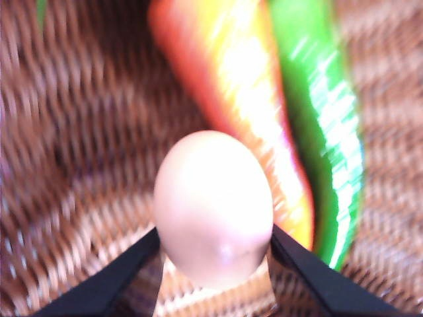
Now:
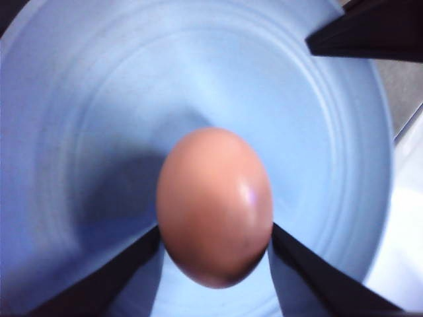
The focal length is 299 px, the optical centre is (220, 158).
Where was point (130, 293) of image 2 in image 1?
on the gripper
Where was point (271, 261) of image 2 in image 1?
on the gripper
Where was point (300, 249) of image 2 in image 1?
on the gripper
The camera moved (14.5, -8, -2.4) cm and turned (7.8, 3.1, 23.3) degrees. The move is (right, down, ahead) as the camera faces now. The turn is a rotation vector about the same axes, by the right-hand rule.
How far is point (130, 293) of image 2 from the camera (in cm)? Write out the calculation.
In image 1: it moves with the camera, so can't triangulate
Depth by eye ~ 8.5 cm
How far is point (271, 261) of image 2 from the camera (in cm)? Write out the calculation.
In image 1: it moves with the camera, so can't triangulate
Depth by eye ~ 11.3 cm
